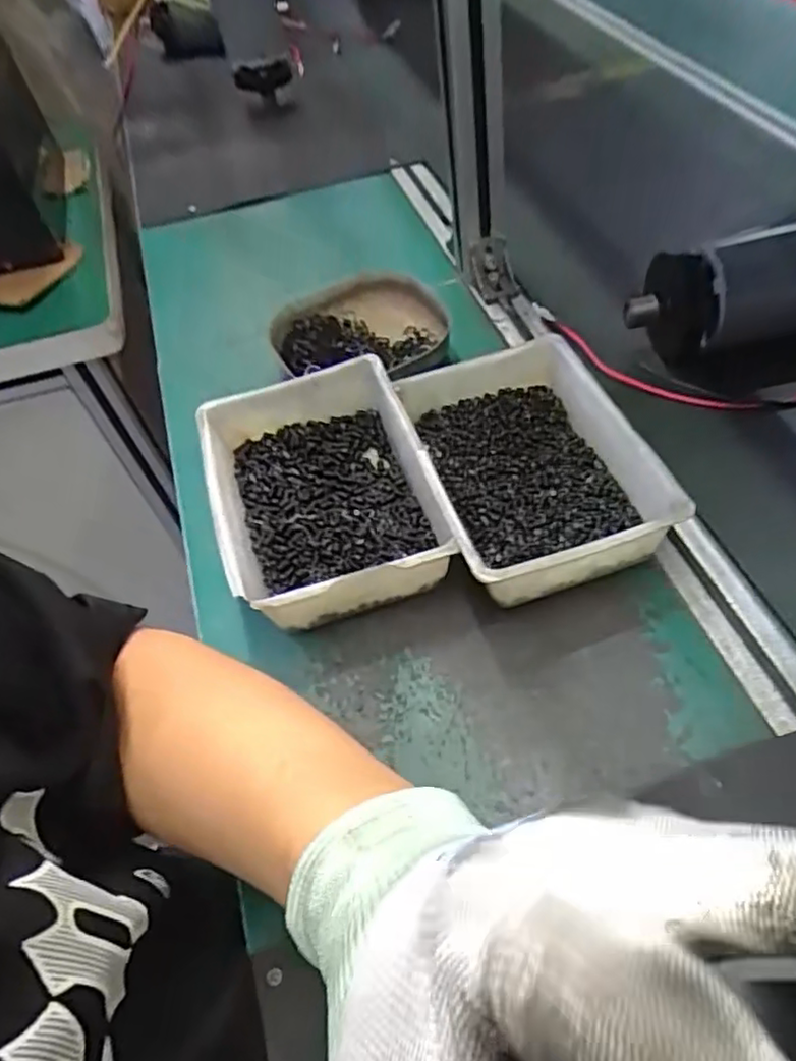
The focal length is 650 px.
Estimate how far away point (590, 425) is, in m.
0.421
